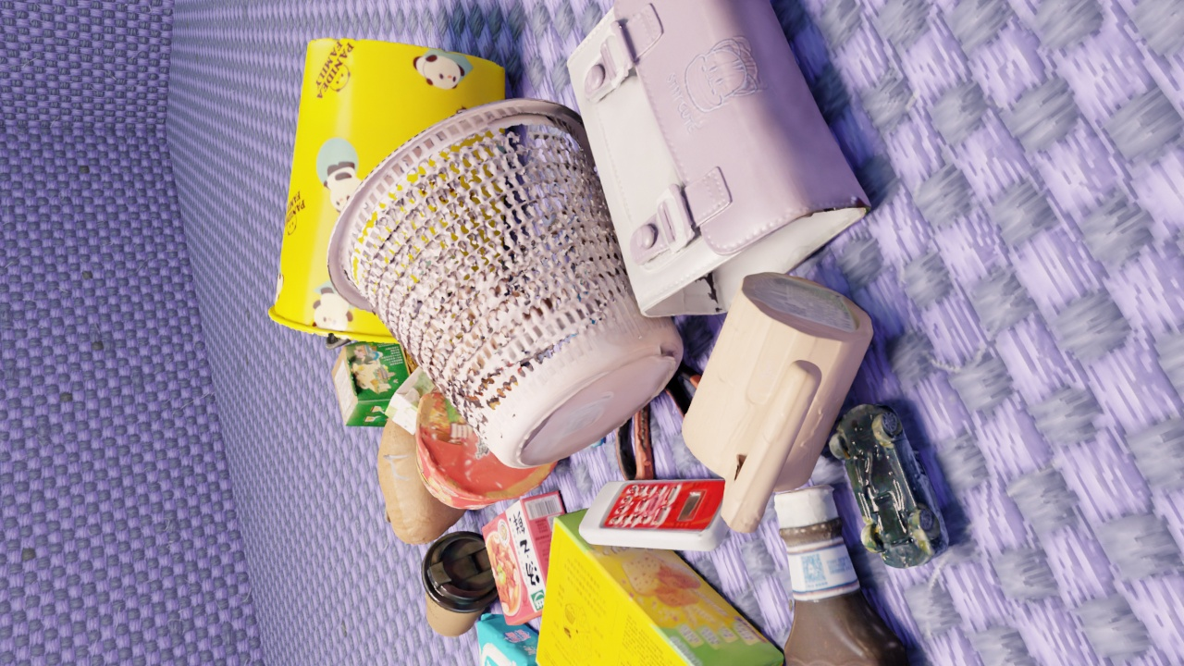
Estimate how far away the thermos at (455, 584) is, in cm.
96.0
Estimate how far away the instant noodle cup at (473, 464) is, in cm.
82.0
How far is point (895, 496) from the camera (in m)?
0.448
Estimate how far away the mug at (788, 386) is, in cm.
48.2
